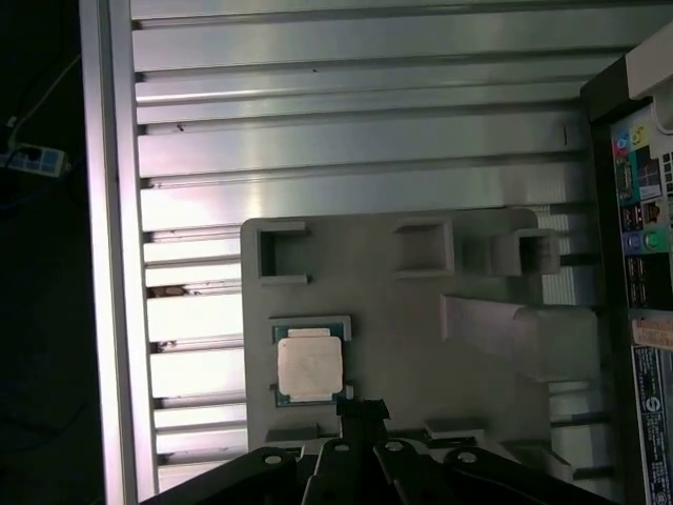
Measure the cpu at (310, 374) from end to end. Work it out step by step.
Real span ≈ 5.0 cm
Edges: (310, 327), (310, 402)
Apparent span = 402 − 327 = 75 px
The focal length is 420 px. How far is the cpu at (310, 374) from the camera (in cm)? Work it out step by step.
Distance from the camera = focal length × real span / apparent span = 420 × 5.0 / 75 = 28.0 cm
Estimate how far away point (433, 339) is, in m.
0.30
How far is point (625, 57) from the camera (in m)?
0.26
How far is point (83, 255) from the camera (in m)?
1.09
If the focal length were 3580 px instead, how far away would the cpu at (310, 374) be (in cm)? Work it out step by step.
Distance from the camera = focal length × real span / apparent span = 3580 × 5.0 / 75 = 238.7 cm
